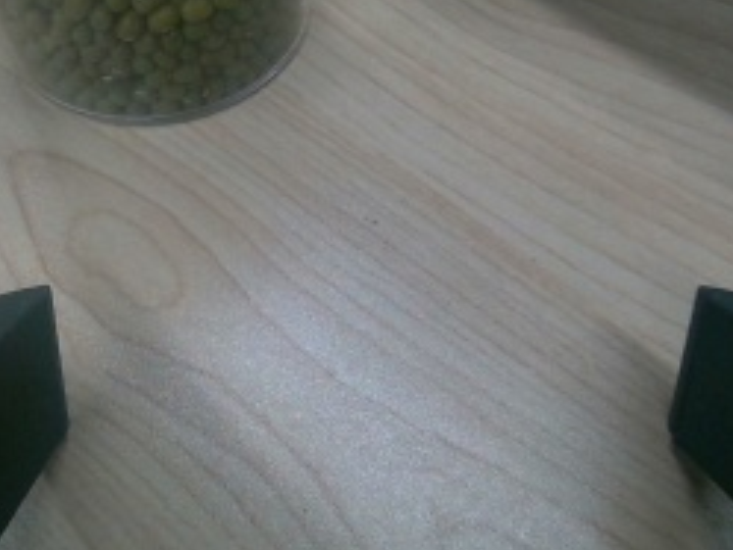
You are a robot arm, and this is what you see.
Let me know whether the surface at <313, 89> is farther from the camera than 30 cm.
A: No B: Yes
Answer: A
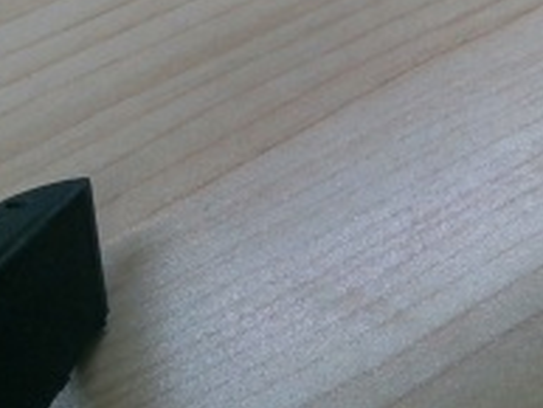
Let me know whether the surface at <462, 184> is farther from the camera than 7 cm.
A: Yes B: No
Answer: A
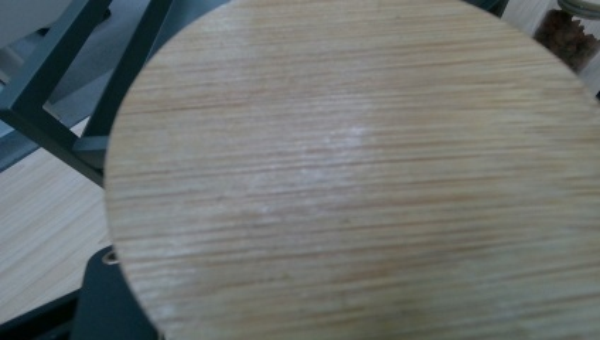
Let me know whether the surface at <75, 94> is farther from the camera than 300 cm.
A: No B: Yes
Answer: A
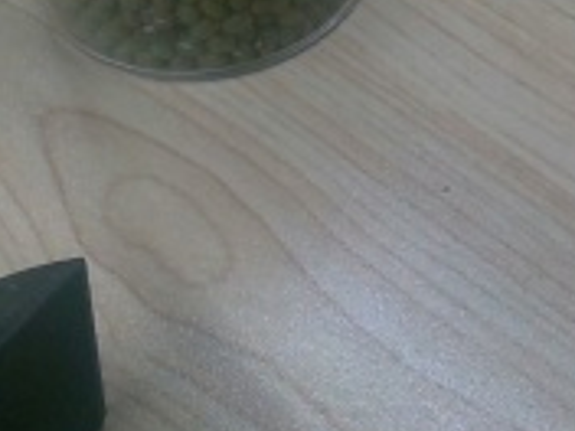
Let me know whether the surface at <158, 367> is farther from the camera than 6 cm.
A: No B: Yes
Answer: B
